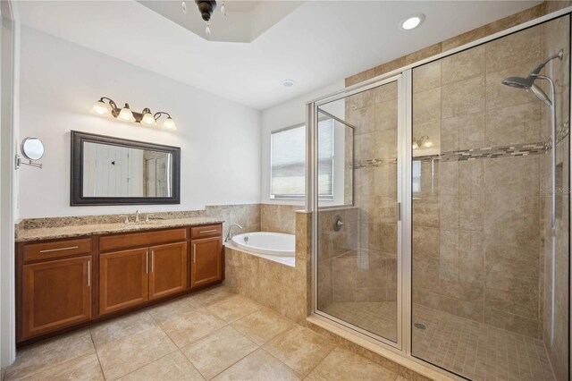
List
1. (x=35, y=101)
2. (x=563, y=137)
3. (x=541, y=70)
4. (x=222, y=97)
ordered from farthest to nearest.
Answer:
(x=222, y=97), (x=35, y=101), (x=541, y=70), (x=563, y=137)

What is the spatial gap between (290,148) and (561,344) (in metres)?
3.18

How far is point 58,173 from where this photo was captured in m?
2.23

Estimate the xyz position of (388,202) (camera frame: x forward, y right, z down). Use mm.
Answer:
(2025, 899, 106)

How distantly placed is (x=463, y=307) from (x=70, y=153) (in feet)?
13.1

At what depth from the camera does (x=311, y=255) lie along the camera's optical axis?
2.12m

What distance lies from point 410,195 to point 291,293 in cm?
137

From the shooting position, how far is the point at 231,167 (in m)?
3.66

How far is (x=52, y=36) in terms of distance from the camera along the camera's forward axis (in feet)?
7.22

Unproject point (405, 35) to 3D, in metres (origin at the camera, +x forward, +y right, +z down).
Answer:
(2.13, 1.10, -1.43)

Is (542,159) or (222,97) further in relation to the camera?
(222,97)

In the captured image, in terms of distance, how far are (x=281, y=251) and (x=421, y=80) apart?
197 centimetres

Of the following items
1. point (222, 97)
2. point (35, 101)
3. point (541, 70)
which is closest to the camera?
point (541, 70)

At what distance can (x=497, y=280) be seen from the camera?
194 centimetres

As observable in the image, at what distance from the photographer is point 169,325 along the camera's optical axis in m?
2.05

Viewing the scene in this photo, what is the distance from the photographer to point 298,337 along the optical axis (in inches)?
75.2

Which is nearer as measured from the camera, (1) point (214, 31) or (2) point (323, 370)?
(2) point (323, 370)

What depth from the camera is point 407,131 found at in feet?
5.44

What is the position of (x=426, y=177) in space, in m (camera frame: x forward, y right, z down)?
(2.14, 1.31, -0.12)

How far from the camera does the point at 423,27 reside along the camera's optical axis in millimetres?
2025

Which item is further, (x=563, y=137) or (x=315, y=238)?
(x=315, y=238)

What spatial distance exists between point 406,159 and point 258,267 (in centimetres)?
178

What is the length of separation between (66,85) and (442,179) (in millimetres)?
3772
